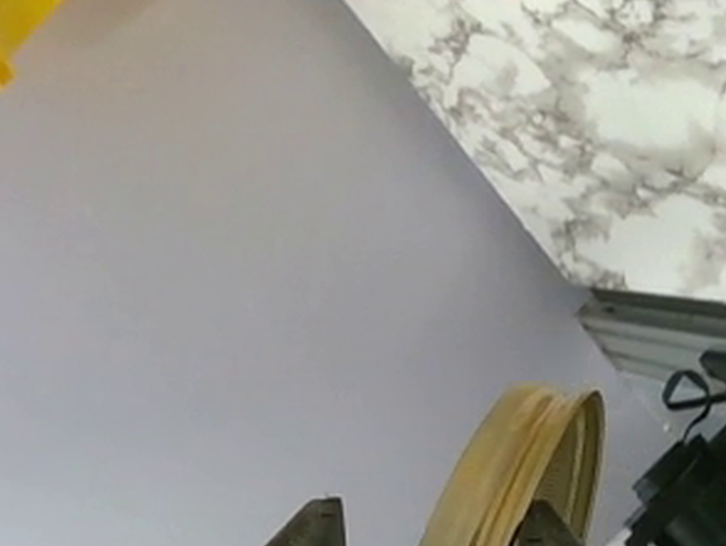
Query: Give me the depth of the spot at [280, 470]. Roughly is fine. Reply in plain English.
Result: The z-distance from the camera to the spot at [280, 470] is 32 in.
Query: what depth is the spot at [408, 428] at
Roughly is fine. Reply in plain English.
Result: The estimated depth of the spot at [408, 428] from the camera is 33 in.
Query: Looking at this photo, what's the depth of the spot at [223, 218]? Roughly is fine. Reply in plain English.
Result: The spot at [223, 218] lies at roughly 31 in from the camera.
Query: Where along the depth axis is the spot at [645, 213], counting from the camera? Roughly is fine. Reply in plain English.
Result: Measured from the camera, the spot at [645, 213] is 24 in away.
